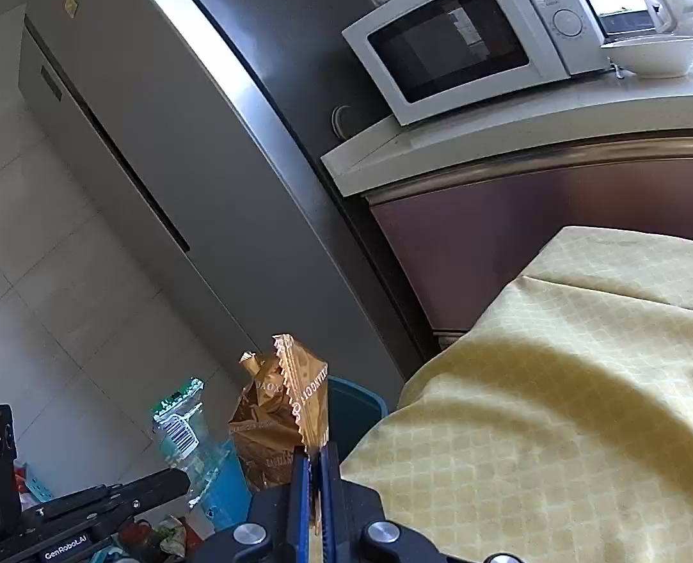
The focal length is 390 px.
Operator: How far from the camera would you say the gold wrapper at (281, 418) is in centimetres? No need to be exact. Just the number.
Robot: 12
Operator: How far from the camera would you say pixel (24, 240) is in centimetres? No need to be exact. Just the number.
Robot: 103
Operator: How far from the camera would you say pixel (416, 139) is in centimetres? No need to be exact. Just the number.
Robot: 64
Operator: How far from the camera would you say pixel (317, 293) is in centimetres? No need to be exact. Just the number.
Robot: 79
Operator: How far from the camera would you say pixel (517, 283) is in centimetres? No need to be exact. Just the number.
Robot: 30
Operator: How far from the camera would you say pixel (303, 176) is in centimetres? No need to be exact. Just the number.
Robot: 67
